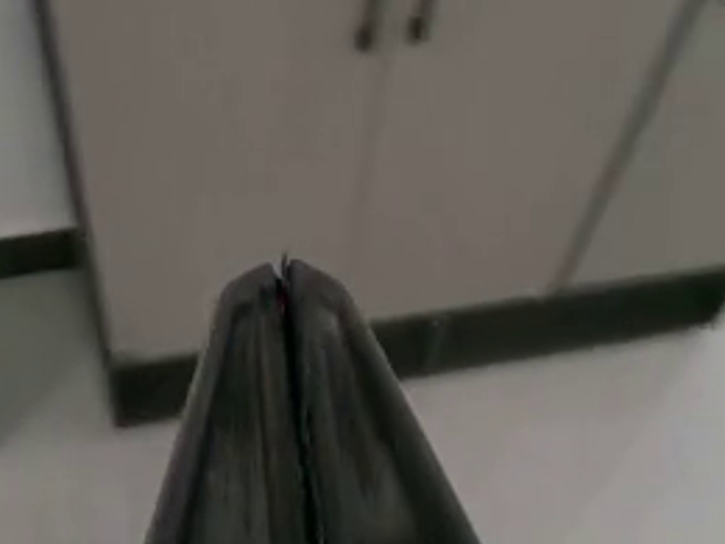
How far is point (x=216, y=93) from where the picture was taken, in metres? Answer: 0.811 meters
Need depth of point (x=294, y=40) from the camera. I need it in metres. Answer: 0.799 meters
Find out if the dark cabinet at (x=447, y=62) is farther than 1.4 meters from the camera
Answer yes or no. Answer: No
